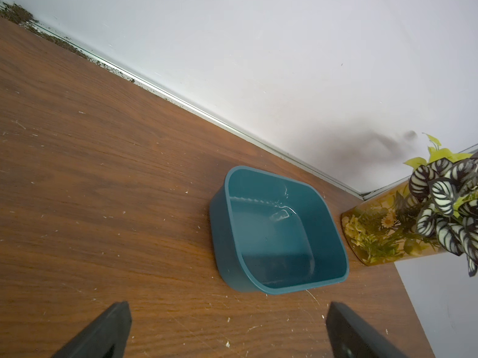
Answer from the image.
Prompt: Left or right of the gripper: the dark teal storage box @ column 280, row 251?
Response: Should be right.

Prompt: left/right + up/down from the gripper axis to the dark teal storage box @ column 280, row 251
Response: Move 9.8 cm to the right and 16.6 cm down.

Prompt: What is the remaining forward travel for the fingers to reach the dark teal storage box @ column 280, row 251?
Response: That'd be 21.3 cm.

